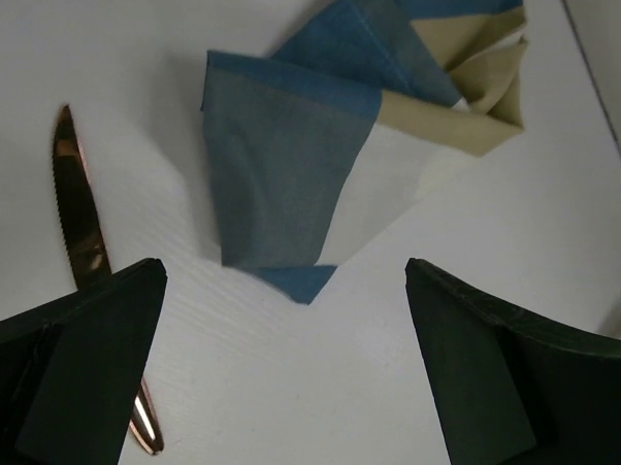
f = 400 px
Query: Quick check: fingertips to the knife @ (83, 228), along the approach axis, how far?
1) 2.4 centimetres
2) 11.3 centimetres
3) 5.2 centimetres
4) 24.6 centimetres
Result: 3
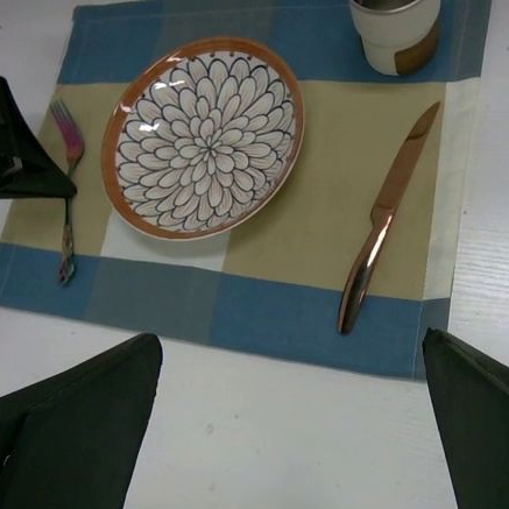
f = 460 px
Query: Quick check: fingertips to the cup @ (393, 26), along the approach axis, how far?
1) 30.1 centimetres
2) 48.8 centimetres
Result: 1
